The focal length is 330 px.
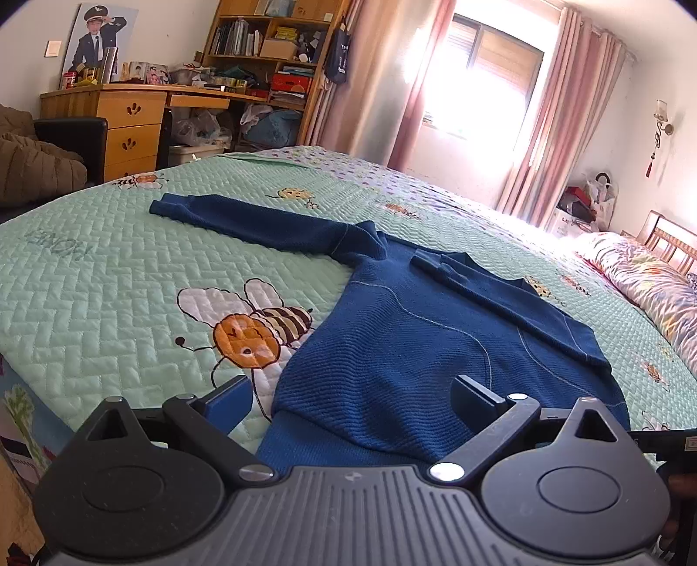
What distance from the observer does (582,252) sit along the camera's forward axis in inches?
55.90

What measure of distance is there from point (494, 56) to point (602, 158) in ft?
4.631

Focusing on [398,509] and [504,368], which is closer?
[398,509]

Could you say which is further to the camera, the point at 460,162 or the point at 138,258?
the point at 460,162

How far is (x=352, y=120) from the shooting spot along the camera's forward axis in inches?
82.35

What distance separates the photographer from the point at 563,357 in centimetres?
38.0

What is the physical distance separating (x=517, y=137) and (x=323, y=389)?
2.721 m

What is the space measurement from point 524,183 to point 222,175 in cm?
236.0

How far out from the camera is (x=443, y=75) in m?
2.142

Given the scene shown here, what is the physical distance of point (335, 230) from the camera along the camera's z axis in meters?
0.441

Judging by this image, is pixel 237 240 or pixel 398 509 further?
pixel 237 240

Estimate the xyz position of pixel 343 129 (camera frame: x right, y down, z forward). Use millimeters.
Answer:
(-63, -1241, 2126)

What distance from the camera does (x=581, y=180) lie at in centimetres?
207.0

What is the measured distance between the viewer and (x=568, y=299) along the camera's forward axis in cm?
65.6

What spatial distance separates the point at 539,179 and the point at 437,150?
85.7 cm

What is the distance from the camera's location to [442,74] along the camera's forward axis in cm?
214.2

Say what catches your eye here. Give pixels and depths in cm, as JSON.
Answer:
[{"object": "pale green quilt", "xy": [109, 279], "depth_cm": 24.9}]

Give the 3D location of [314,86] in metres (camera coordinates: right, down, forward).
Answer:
(-0.253, -1.442, 1.841)
